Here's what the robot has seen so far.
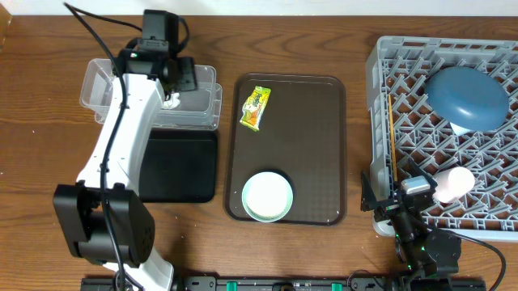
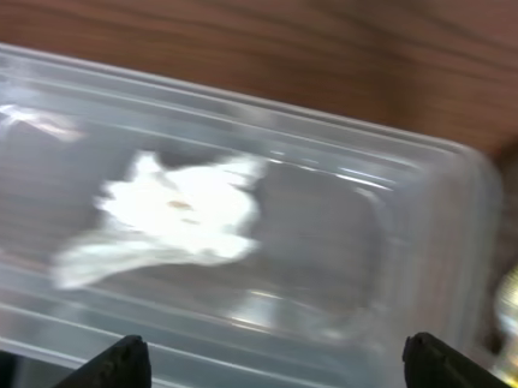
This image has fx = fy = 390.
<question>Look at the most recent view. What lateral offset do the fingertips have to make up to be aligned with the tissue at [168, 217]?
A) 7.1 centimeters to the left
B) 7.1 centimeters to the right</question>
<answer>A</answer>
